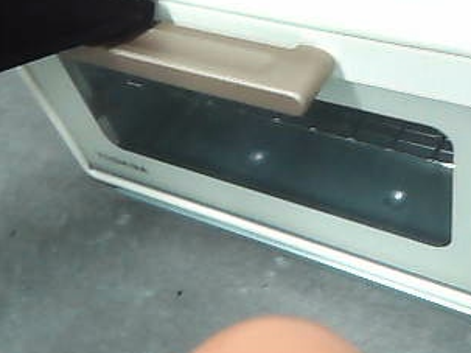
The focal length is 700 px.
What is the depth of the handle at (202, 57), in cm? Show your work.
True size ≈ 2.4 cm
Edges: (196, 91), (208, 33)
Size in pixels = √((208 - 196)² + (91 - 33)²) = 59 px
Depth = focal length · true size / size in pixels = 700 · 2.4 / 59 = 28.5 cm
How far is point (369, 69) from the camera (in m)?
0.265
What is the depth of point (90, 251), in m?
0.486
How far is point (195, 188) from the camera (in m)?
0.433
